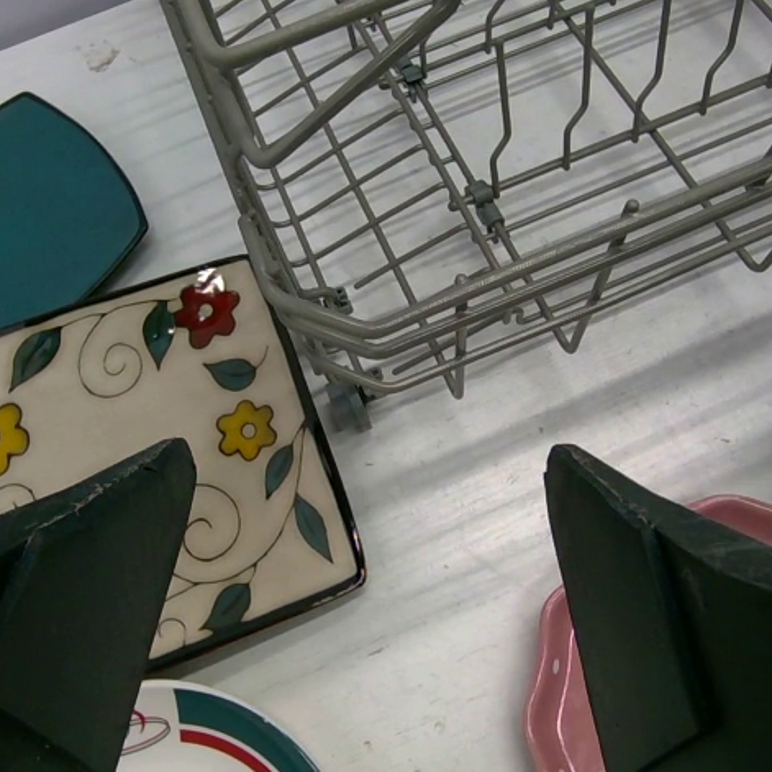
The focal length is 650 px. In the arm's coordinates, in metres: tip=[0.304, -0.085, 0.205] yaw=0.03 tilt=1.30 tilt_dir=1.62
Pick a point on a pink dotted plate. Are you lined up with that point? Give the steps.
Pink dotted plate: at (559, 722)
Where the gripper would land if it went straight down: (415, 570)
Error right in the picture ~ 0.064 m
Error up in the picture ~ -0.068 m
Picture right, in the arm's axes = (cos(yaw), sin(yaw)) = (cos(0.03), sin(0.03)) = (1.000, 0.030)
Picture up, in the arm's axes = (-sin(yaw), cos(yaw)) = (-0.030, 1.000)
Move = error right * picture right + error up * picture up = 0.064 * (1.000, 0.030) + (-0.068) * (-0.030, 1.000) = (0.066, -0.066) m
Target = tip + move = (0.304, -0.085) + (0.066, -0.066) = (0.370, -0.151) m
Distance to move = sqrt(0.066**2 + (-0.066)**2) = 0.093 m
Lined up (within 0.02 m)? 0.093 >= 0.02, so no
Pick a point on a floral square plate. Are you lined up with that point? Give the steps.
Floral square plate: at (25, 410)
Where the gripper would land if it went straight down: (415, 570)
Error right in the picture ~ -0.217 m
Error up in the picture ~ 0.086 m
Picture right, in the arm's axes = (cos(yaw), sin(yaw)) = (cos(0.03), sin(0.03)) = (1.000, 0.030)
Picture up, in the arm's axes = (-sin(yaw), cos(yaw)) = (-0.030, 1.000)
Move = error right * picture right + error up * picture up = -0.217 * (1.000, 0.030) + 0.086 * (-0.030, 1.000) = (-0.220, 0.079) m
Target = tip + move = (0.304, -0.085) + (-0.220, 0.079) = (0.084, -0.006) m
Distance to move = sqrt((-0.220)**2 + 0.079**2) = 0.234 m
Lined up (within 0.02 m)? 0.234 >= 0.02, so no
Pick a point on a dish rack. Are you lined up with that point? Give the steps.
Dish rack: at (469, 166)
Where the gripper would land if it went straight down: (415, 570)
Error right in the picture ~ 0.039 m
Error up in the picture ~ 0.247 m
Picture right, in the arm's axes = (cos(yaw), sin(yaw)) = (cos(0.03), sin(0.03)) = (1.000, 0.030)
Picture up, in the arm's axes = (-sin(yaw), cos(yaw)) = (-0.030, 1.000)
Move = error right * picture right + error up * picture up = 0.039 * (1.000, 0.030) + 0.247 * (-0.030, 1.000) = (0.032, 0.248) m
Target = tip + move = (0.304, -0.085) + (0.032, 0.248) = (0.336, 0.163) m
Distance to move = sqrt(0.032**2 + 0.248**2) = 0.250 m
Lined up (within 0.02 m)? 0.250 >= 0.02, so no
